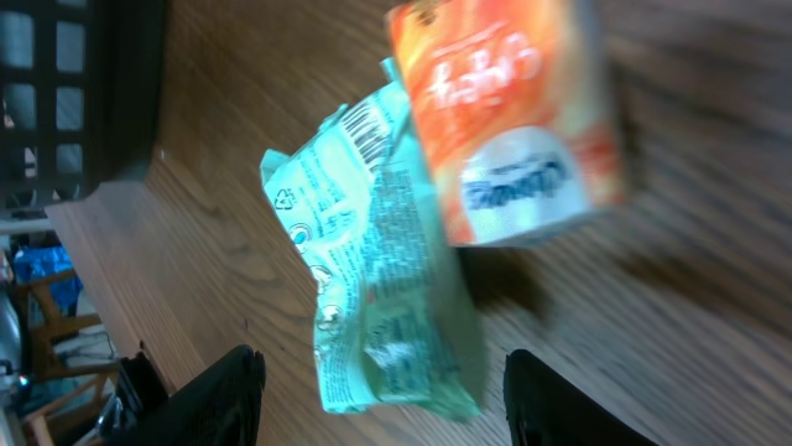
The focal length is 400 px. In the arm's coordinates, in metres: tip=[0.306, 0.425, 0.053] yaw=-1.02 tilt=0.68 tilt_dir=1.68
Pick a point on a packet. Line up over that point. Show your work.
Packet: pixel (501, 63)
Spot straight below the gripper: (456, 324)
Offset right in the image ≈ 0.011 m
Offset up in the image ≈ 0.073 m
Image right, in the arm's axes = (cos(yaw), sin(yaw)) = (cos(-1.02), sin(-1.02)) = (0.523, -0.852)
Image up, in the arm's axes = (-sin(yaw), cos(yaw)) = (0.852, 0.523)
Move = offset right × image right + offset up × image up = 0.011 × (0.523, -0.852) + 0.073 × (0.852, 0.523) = (0.068, 0.029) m
New position = tip + move = (0.306, 0.425) + (0.068, 0.029) = (0.374, 0.454) m
Distance to move = √(0.068² + 0.029²) = 0.074 m
Lined up before moving (within 0.02 m)? 0.074 ≥ 0.02, so no
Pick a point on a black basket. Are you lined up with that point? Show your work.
Black basket: pixel (81, 45)
Spot straight below the gripper: (456, 324)
Offset right in the image ≈ -0.235 m
Offset up in the image ≈ 0.113 m
Image right, in the arm's axes = (cos(yaw), sin(yaw)) = (cos(-1.02), sin(-1.02)) = (0.523, -0.852)
Image up, in the arm's axes = (-sin(yaw), cos(yaw)) = (0.852, 0.523)
Move = offset right × image right + offset up × image up = -0.235 × (0.523, -0.852) + 0.113 × (0.852, 0.523) = (-0.027, 0.259) m
New position = tip + move = (0.306, 0.425) + (-0.027, 0.259) = (0.279, 0.684) m
Distance to move = √((-0.027)² + 0.259²) = 0.260 m
Lined up (within 0.02 m)? 0.260 ≥ 0.02, so no
